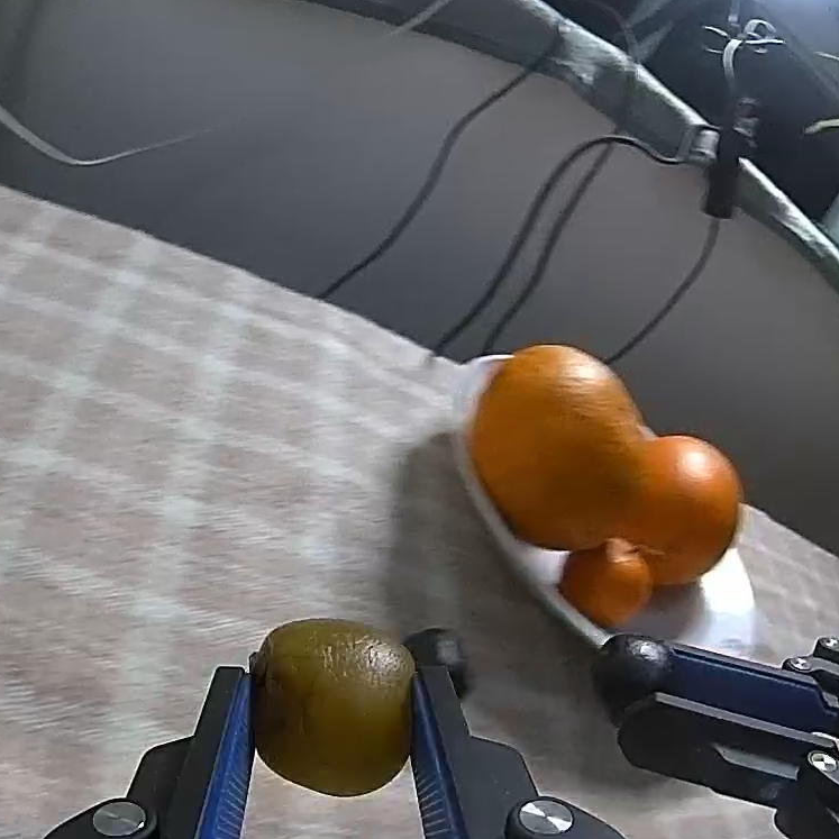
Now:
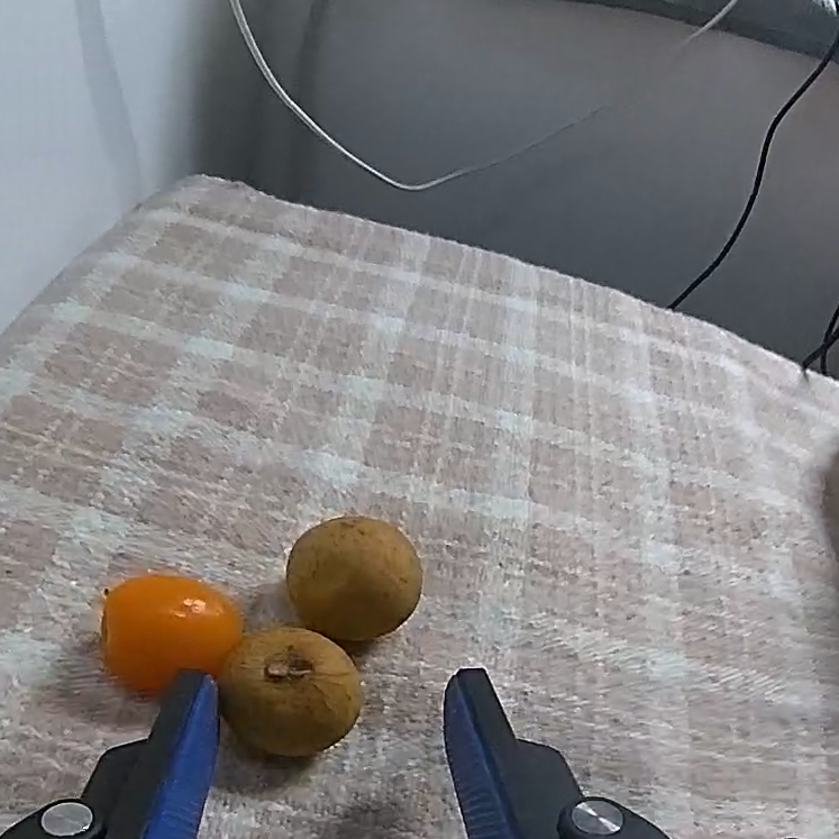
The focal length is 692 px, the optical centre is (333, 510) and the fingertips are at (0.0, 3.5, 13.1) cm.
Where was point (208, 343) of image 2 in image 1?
out of view
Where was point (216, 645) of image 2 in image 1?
out of view
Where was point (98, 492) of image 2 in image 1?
out of view
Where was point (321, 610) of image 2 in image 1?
out of view
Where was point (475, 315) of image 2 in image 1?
[77, 284]
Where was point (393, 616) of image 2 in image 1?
out of view
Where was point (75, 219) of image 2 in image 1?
out of view
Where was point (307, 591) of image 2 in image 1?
out of view
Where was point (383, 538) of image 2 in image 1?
out of view
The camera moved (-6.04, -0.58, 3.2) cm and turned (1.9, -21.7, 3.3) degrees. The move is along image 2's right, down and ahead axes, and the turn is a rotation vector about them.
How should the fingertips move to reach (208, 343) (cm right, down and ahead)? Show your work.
Same point in image 1: out of view, so can't triangulate
Depth by eye ≈ 21.4 cm
Right of the camera ≈ -4.0 cm
Down from the camera ≈ -5.3 cm
Offset = (right, down, depth) − fingertips = (-4.0, -5.3, 21.4) − (0.0, 3.5, 13.1) = (-4.0, -8.8, 8.3) cm
Is that point where the fingertips would close? no
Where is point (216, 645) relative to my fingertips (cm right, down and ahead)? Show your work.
Same point in image 1: out of view, so can't triangulate
Depth by eye ≈ 12.9 cm
Right of the camera = (x − centre x) × depth ÷ focal length = (216 − 333) × 12.9 ÷ 692 = -2.2 cm
Down from the camera = (y − centre y) × depth ÷ focal length = (645 − 510) × 12.9 ÷ 692 = 2.5 cm
Offset = (right, down, depth) − fingertips = (-2.2, 2.5, 12.9) − (0.0, 3.5, 13.1) = (-2.2, -1.0, -0.2) cm
Is that point where the fingertips would close? maybe
